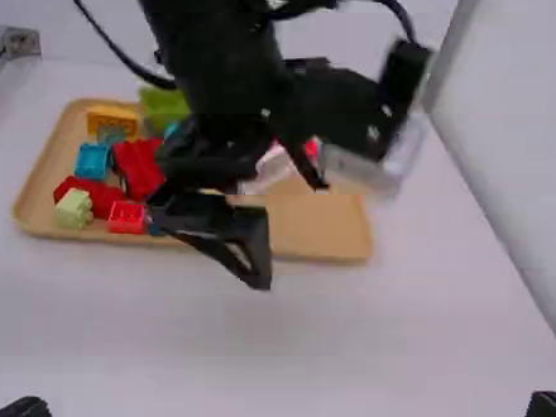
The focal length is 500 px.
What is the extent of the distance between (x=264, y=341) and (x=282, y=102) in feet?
0.83

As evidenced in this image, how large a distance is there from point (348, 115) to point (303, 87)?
0.03m

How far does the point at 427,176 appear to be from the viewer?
709 mm

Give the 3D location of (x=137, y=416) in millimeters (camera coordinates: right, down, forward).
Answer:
(-107, 158, 367)

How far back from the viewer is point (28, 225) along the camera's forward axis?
49.2 cm

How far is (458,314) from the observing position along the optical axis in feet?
1.68

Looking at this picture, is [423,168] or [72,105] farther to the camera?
[423,168]

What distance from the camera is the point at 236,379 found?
406 mm

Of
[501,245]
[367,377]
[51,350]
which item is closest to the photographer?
[51,350]

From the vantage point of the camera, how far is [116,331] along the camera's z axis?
0.42 m

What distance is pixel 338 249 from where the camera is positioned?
0.55 meters

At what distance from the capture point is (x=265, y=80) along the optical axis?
0.816 feet

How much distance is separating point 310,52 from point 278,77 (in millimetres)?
580

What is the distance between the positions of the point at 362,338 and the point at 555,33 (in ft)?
1.44

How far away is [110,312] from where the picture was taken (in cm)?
43.5

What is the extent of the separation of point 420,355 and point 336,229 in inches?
6.95

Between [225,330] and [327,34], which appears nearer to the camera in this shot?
[225,330]

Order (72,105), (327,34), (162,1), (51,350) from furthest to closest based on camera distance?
(327,34) → (72,105) → (51,350) → (162,1)

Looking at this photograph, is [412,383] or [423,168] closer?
[412,383]

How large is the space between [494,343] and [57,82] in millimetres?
661

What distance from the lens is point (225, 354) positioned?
0.42 metres

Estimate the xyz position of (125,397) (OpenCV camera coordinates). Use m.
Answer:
(-0.118, 0.147, 0.377)

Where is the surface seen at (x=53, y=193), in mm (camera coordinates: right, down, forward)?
(-230, -15, 512)
